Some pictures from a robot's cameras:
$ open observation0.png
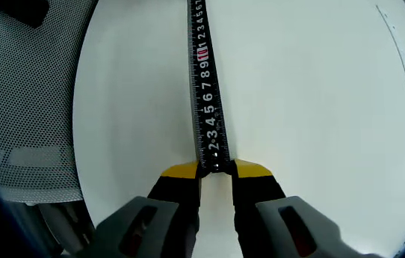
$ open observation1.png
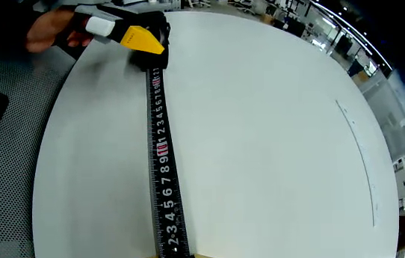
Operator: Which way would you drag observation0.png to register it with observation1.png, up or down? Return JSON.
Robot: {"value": "down"}
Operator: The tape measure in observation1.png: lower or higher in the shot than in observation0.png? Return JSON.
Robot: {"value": "lower"}
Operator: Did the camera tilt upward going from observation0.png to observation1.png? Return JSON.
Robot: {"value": "yes"}
